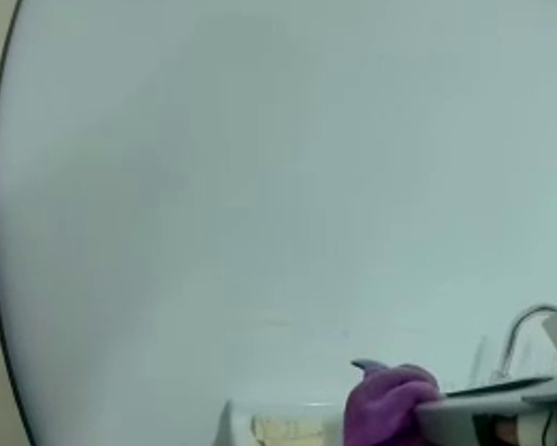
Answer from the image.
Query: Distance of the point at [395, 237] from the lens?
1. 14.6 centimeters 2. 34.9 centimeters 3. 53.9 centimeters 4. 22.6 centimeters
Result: 3
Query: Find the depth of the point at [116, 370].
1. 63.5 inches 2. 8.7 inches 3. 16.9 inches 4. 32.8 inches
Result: 3
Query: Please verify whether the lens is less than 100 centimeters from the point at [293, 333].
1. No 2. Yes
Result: 2
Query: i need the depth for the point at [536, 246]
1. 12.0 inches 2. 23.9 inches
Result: 2
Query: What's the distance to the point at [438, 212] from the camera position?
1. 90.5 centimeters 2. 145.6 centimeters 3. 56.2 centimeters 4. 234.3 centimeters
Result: 3
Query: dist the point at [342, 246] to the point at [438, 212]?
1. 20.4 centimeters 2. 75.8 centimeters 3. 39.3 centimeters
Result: 1
